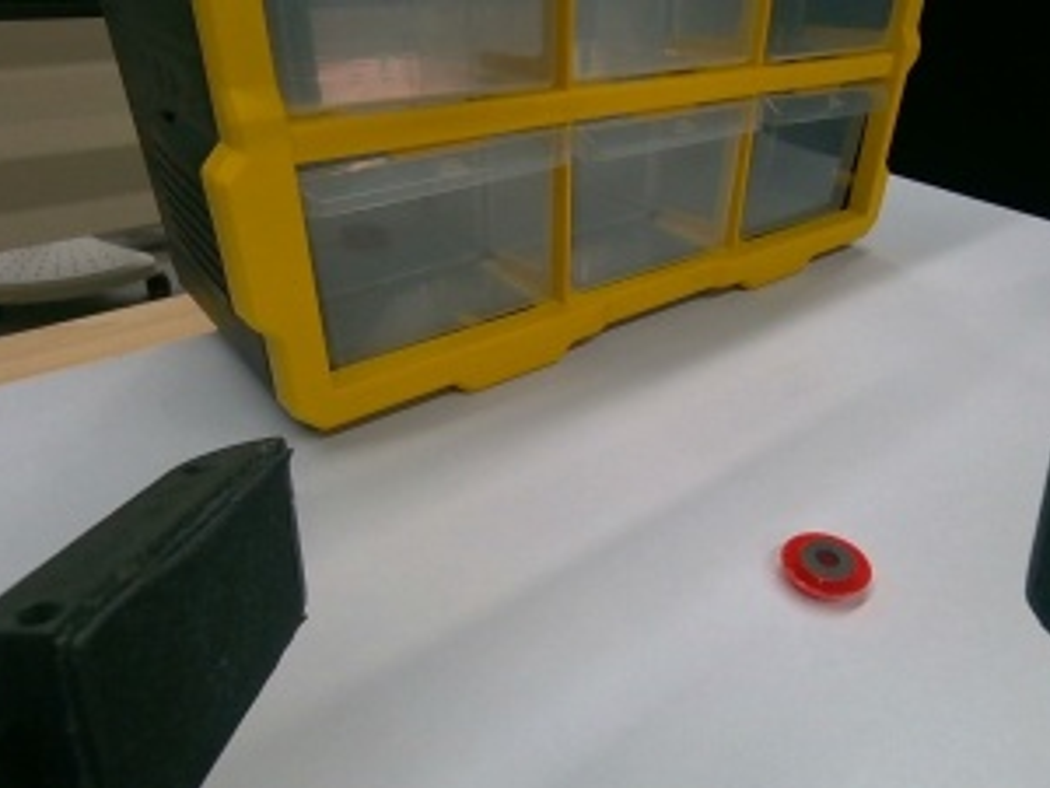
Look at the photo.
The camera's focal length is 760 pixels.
Operator: Where in the image do you see a cabinet, and how far from the camera (in centimetres)?
Robot: (544, 194), 33.0 centimetres
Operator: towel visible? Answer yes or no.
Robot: no
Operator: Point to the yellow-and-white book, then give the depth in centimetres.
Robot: no yellow-and-white book in view
